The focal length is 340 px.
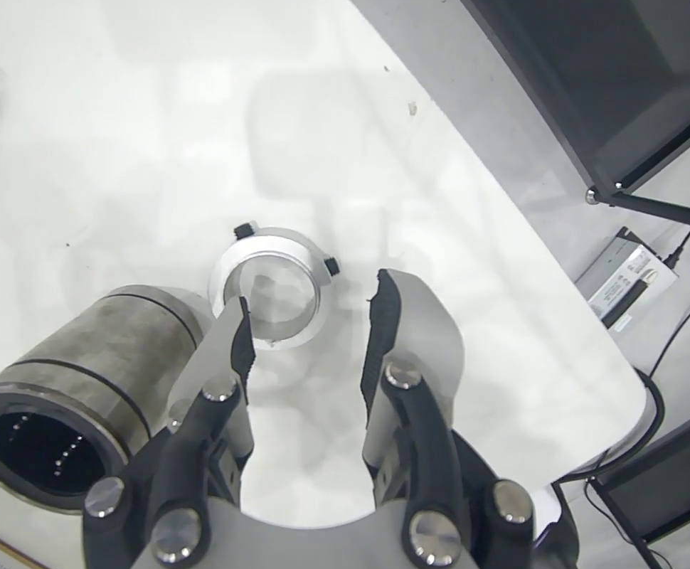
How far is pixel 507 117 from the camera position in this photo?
0.661m

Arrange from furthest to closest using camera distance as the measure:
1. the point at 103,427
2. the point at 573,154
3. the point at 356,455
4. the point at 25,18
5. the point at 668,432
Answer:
the point at 668,432 → the point at 573,154 → the point at 356,455 → the point at 25,18 → the point at 103,427

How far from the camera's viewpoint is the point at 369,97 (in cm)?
11.8

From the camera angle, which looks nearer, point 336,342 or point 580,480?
point 336,342

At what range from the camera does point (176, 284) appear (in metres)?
0.139

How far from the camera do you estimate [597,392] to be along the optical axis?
173mm

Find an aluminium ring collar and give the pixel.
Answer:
(284, 242)

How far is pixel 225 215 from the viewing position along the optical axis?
130mm

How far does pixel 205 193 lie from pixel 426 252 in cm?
8.9

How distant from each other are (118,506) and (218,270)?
8.6 cm

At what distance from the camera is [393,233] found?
136 millimetres

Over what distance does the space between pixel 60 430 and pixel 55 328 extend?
0.067 meters

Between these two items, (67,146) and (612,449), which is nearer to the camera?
(67,146)

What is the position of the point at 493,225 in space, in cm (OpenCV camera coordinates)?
(5.7, -2.3, 13.7)

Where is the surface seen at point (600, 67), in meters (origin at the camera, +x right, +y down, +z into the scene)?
(0.449, -0.382, 0.603)

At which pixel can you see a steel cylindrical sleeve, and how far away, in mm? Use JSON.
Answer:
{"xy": [82, 395], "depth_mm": 81}

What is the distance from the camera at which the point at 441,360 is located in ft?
0.295

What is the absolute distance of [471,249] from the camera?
14.0 centimetres

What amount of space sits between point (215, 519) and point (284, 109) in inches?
4.72
